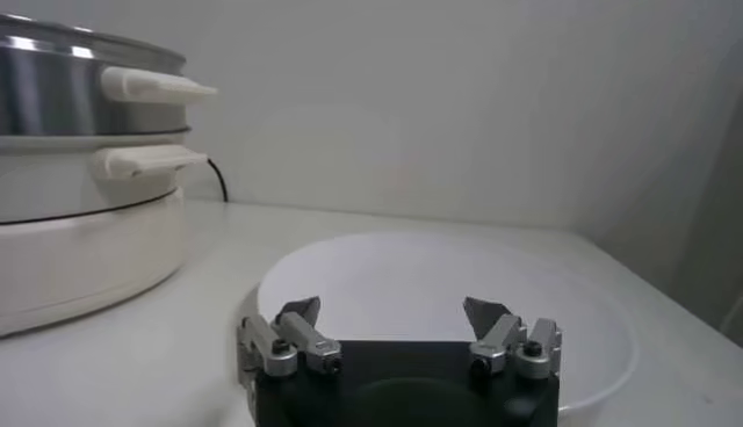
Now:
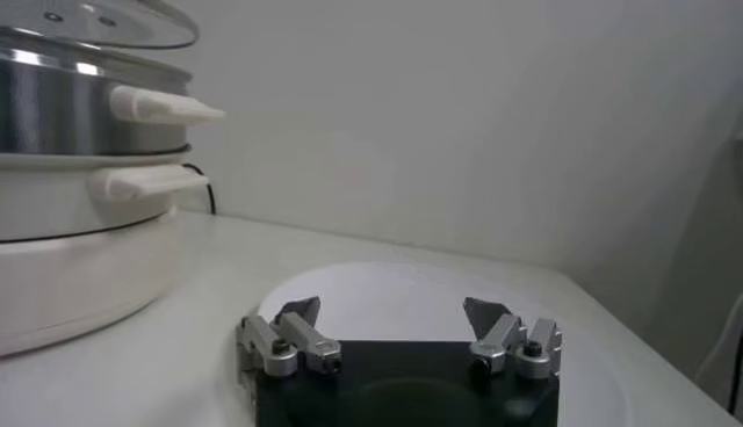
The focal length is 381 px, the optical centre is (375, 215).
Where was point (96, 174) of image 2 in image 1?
[97, 154]
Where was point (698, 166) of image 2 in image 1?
[715, 113]
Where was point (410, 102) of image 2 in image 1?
[408, 74]
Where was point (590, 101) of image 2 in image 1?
[594, 55]
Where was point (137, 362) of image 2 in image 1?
[152, 330]
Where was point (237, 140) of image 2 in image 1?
[242, 127]
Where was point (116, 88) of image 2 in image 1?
[107, 69]
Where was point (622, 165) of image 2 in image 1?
[633, 119]
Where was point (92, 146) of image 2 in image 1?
[91, 127]
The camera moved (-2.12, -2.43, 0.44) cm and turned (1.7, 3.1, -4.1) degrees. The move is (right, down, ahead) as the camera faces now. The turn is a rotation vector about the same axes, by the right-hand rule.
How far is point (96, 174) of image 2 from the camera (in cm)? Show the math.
In image 1: (97, 154)
Lens distortion: small
With the camera's turn undone = (97, 154) rotated by (-1.7, -3.1, 4.1) degrees = (71, 142)
Disparity in y = 142 - 174 = -32 px
Pixels from centre = 142 - 215 = -73 px
Depth = (focal length * move down - pixels from centre * move ahead) / disparity = (381 * (-2.43) - (-73) * 0.44) / (-32) = (-925.83 - (-32.12)) / (-32) = -893.71 / (-32) = 27.9 cm
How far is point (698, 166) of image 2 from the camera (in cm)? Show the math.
In image 1: (715, 113)
Lens distortion: small
With the camera's turn undone = (715, 113) rotated by (-1.7, -3.1, 4.1) degrees = (683, 152)
Disparity in x = 683 - 698 = -15 px
Pixels from centre = 683 - 375 = 308 px
Depth = (focal length * move right - pixels from centre * move ahead) / disparity = (381 * (-2.12) - 308 * 0.44) / (-15) = (-807.72 - 135.52) / (-15) = -943.24 / (-15) = 62.9 cm
